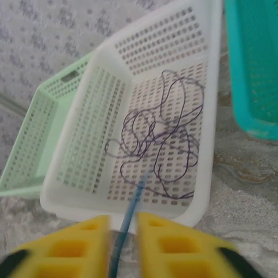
Input: Along the gripper's forward direction, how far do the fingertips have left to the white basket at pixel <80, 145>? (in m)
Output: 0.290m.
Input: How much left-right adjustment before the fingers are lined up with the white basket at pixel <80, 145>? (in m)
Output: 0.072m left.
